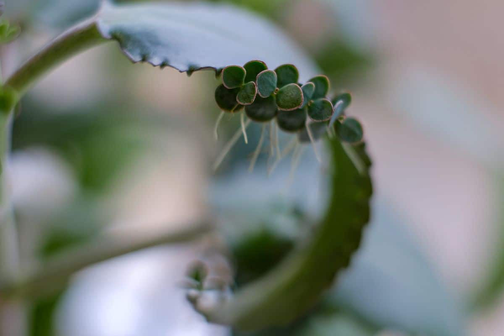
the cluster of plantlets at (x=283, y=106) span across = 31 millimetres
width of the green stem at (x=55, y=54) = 5 millimetres
